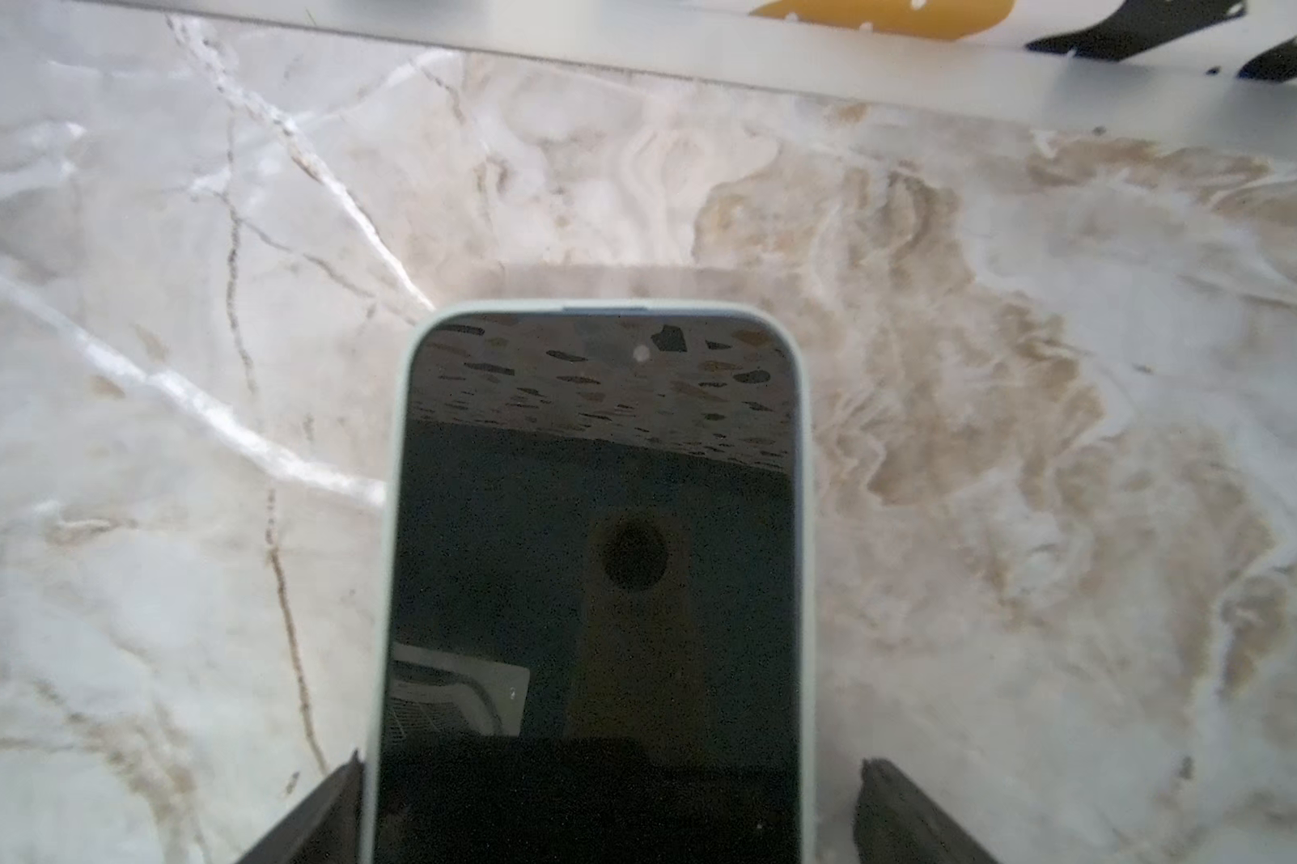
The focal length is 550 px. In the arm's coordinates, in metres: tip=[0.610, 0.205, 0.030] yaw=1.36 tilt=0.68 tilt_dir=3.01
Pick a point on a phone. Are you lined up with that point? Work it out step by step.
Phone: at (587, 797)
Where the gripper would land if lowered straight down: (610, 792)
Offset right in the image ≈ -0.003 m
Offset up in the image ≈ 0.001 m
Image right, in the arm's axes = (cos(yaw), sin(yaw)) = (cos(1.36), sin(1.36)) = (0.209, 0.978)
Image up, in the arm's axes = (-sin(yaw), cos(yaw)) = (-0.978, 0.209)
Move = offset right * image right + offset up * image up = -0.003 * (0.209, 0.978) + 0.001 * (-0.978, 0.209) = (-0.002, -0.003) m
New position = tip + move = (0.610, 0.205) + (-0.002, -0.003) = (0.608, 0.202) m
Length of the move = sqrt((-0.002)^2 + (-0.003)^2) = 0.004 m
Lined up (within 0.02 m)? 0.004 < 0.02, so yes
